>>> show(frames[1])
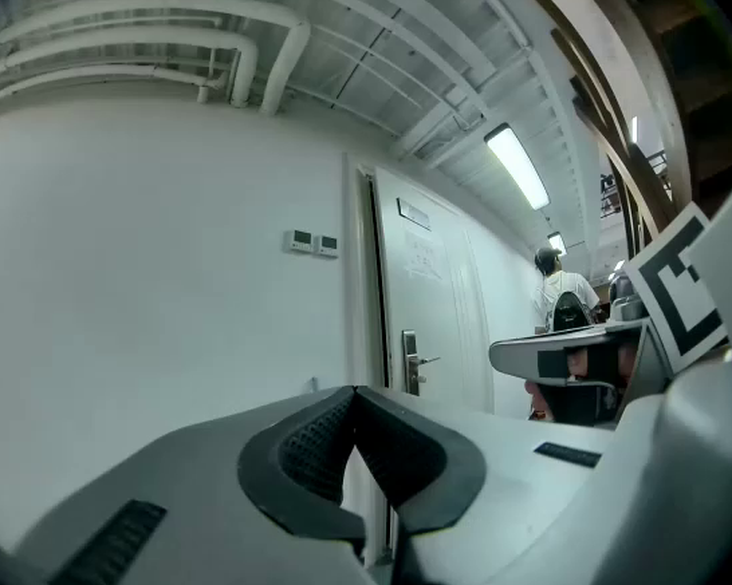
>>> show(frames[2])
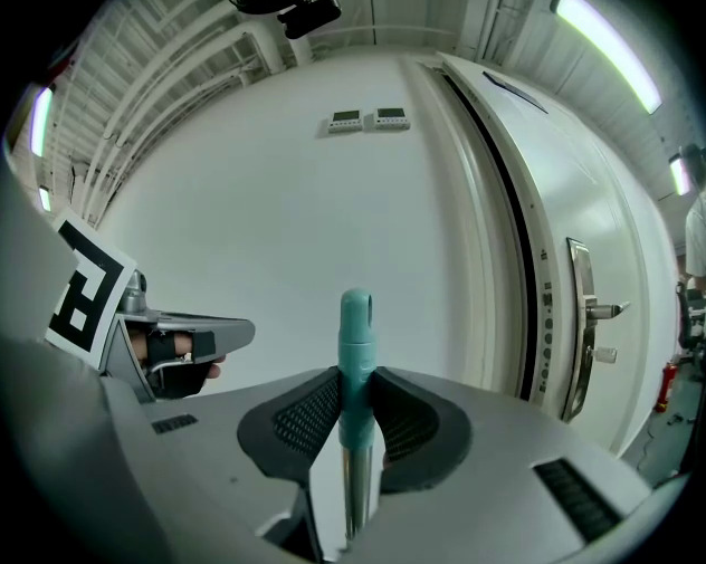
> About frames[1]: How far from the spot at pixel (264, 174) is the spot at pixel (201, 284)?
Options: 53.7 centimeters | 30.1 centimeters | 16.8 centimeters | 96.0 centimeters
53.7 centimeters
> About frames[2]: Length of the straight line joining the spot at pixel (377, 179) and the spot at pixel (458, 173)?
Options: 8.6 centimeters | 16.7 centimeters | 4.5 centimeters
16.7 centimeters
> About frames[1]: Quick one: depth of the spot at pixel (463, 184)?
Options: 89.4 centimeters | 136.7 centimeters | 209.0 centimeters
209.0 centimeters
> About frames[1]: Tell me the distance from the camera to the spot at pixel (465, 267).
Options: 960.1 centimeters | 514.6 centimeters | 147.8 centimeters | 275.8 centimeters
147.8 centimeters
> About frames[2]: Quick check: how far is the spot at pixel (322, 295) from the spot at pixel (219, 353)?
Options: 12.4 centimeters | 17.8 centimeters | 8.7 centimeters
17.8 centimeters
